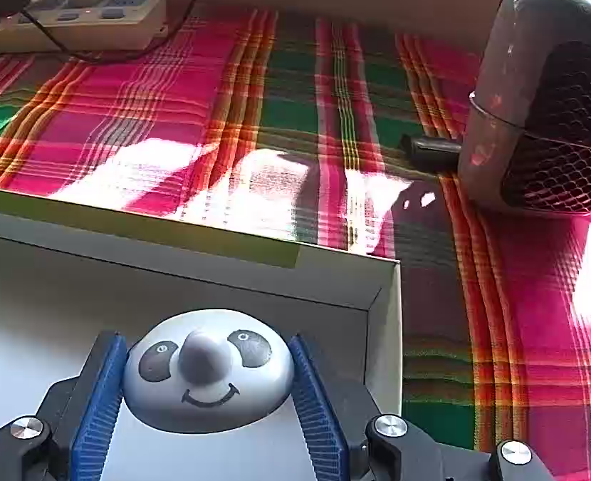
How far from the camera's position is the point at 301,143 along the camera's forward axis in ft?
0.835

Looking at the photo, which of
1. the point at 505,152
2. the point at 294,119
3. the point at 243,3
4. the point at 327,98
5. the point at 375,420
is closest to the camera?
the point at 375,420

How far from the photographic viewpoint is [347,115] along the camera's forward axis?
0.923 feet

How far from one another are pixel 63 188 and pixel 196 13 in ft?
0.816

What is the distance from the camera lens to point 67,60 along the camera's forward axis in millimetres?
288

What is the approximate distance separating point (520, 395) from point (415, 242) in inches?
3.65

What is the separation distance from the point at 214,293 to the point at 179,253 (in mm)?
23

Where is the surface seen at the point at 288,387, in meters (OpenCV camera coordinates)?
(-0.001, 0.037, 0.107)

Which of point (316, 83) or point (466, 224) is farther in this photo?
point (316, 83)

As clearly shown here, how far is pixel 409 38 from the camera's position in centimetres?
39.0

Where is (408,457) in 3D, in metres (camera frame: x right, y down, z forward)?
(0.022, 0.039, 0.071)

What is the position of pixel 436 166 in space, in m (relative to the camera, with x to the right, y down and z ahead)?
(0.089, -0.044, 0.259)

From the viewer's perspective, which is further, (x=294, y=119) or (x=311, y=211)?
(x=294, y=119)

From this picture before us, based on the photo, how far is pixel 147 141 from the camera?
23.4cm

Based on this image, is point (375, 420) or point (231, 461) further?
point (231, 461)

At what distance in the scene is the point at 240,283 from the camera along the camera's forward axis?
0.177 m

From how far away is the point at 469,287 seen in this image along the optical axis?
0.205 m

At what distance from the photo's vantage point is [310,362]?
104mm

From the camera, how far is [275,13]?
0.384m

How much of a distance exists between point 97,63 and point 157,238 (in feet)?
0.677

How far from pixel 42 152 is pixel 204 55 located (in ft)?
0.498

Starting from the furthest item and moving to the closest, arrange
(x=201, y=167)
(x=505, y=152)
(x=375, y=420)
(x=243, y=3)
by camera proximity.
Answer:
(x=243, y=3)
(x=201, y=167)
(x=505, y=152)
(x=375, y=420)
